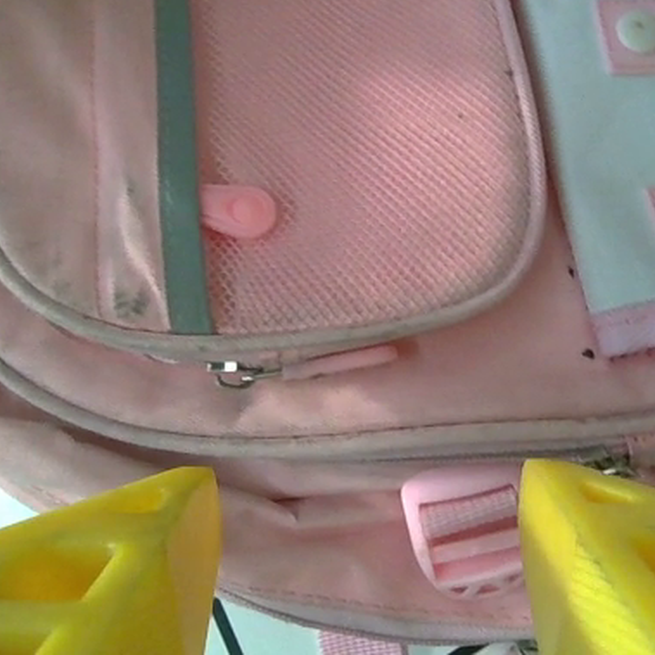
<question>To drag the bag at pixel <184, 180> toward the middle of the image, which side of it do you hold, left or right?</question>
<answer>Right.</answer>
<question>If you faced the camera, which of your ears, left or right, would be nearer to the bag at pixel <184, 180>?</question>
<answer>Right.</answer>
